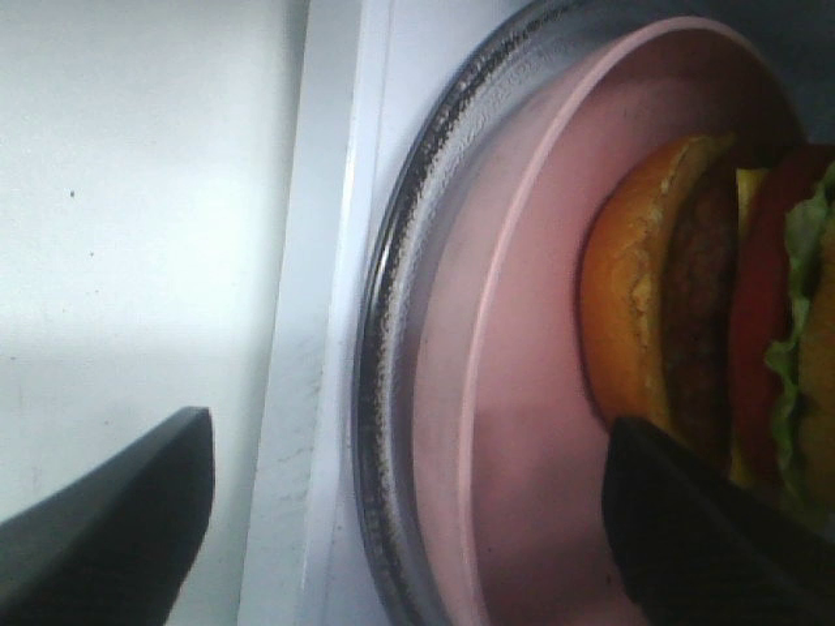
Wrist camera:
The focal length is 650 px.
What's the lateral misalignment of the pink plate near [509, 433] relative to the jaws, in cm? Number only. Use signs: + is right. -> 2.7
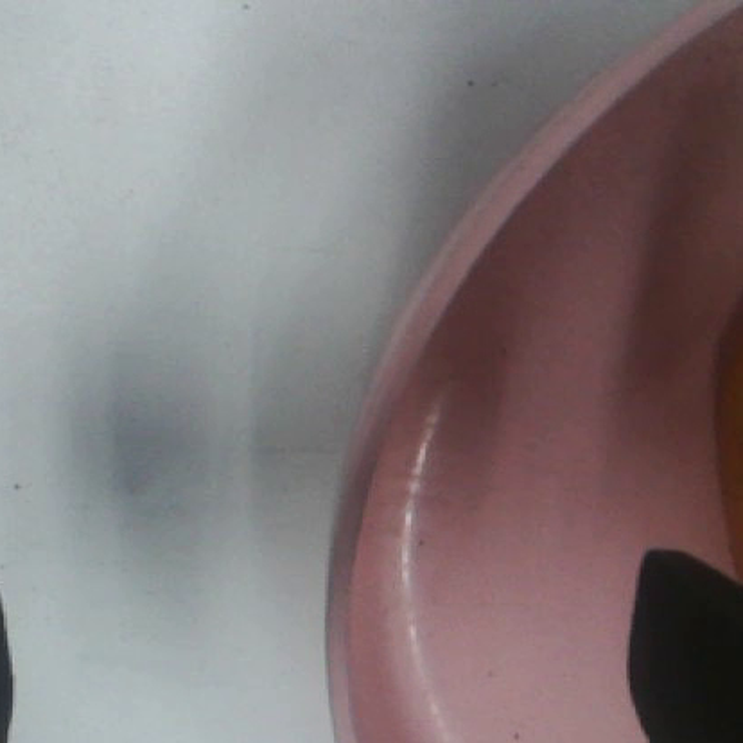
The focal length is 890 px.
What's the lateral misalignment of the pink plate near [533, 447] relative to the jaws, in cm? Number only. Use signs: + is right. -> 4.0
